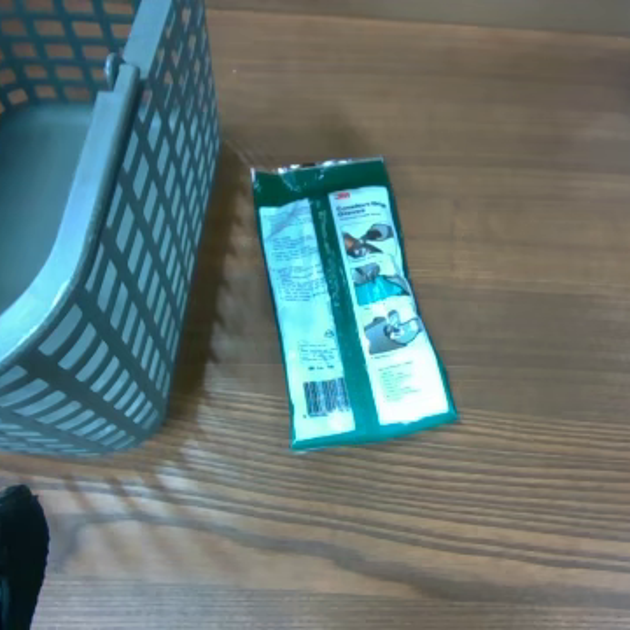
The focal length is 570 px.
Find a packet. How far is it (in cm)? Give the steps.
Pixel: (363, 370)
Edges: (276, 311), (412, 291)
Apparent size = √((412 − 276)² + (311 − 291)²) = 137 px
True size ≈ 12.3 cm
Distance from the camera = focal length × true size / apparent size = 570 × 12.3 / 137 = 51.2 cm
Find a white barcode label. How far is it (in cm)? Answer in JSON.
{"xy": [324, 392], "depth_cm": 47.2}
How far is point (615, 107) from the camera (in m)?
0.65
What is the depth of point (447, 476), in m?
0.46
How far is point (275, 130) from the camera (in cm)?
62.1
